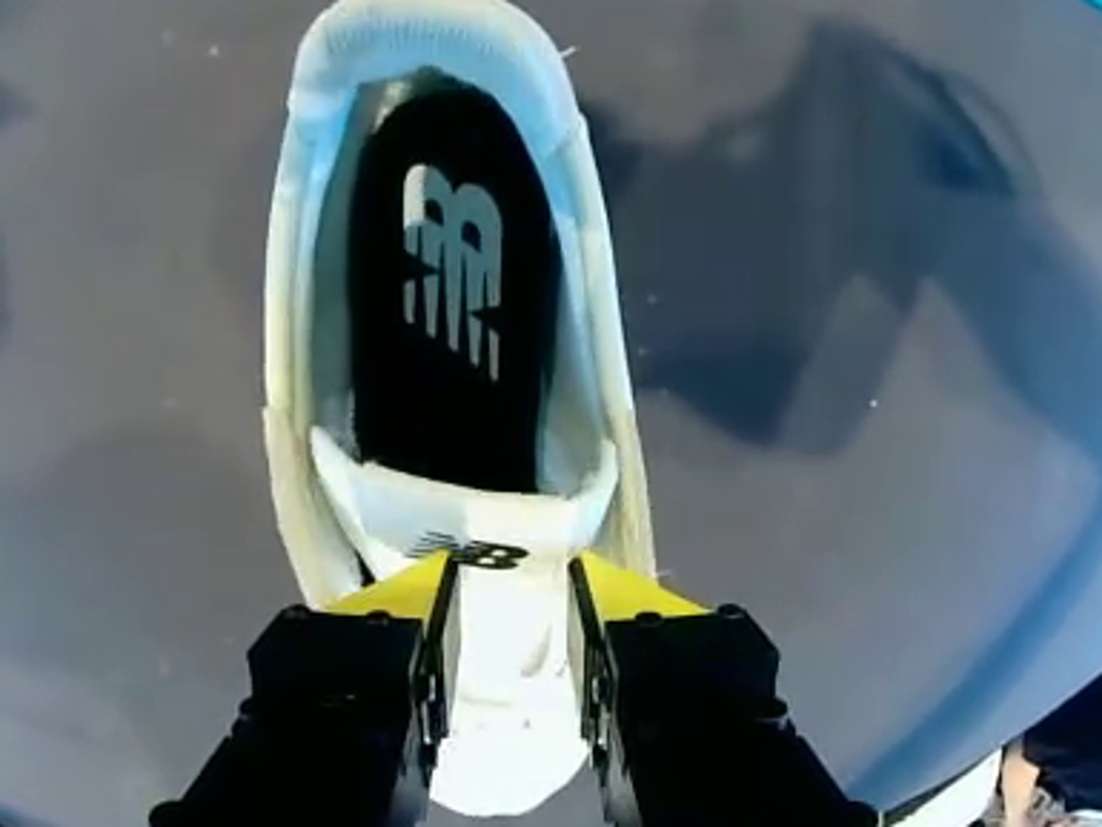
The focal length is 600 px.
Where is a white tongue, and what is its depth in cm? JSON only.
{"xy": [396, 510], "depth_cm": 10.4}
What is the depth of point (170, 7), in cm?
17.3
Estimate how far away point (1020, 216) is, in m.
0.227
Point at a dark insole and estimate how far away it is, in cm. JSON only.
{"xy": [453, 244], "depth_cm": 16.1}
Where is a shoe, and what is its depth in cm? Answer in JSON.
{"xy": [447, 361], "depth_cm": 16.7}
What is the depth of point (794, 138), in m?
0.207
